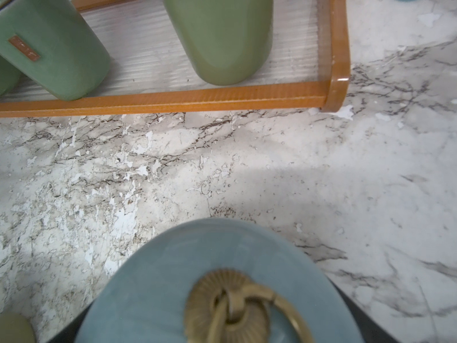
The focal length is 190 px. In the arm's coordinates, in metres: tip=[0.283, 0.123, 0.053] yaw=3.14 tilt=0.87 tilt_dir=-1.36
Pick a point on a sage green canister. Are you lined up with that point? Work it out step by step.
Sage green canister: at (224, 30)
Where the gripper would land, going straight down: (234, 271)
Gap right in the picture ≈ 0.009 m (as if seen from straight overhead; perspective puts the point's pixel left of the landing spot)
Gap up in the picture ≈ 0.134 m
Picture right, in the arm's axes = (cos(yaw), sin(yaw)) = (cos(3.14), sin(3.14)) = (-1.000, 0.002)
Picture up, in the arm's axes = (-sin(yaw), cos(yaw)) = (-0.002, -1.000)
Move = gap right × picture right + gap up × picture up = 0.009 × (-1.000, 0.002) + 0.134 × (-0.002, -1.000) = (-0.009, -0.134) m
Target = tip + move = (0.283, 0.123) + (-0.009, -0.134) = (0.274, -0.011) m
Length of the move = √((-0.009)² + (-0.134)²) = 0.134 m
Lined up (within 0.02 m)? 0.134 ≥ 0.02, so no
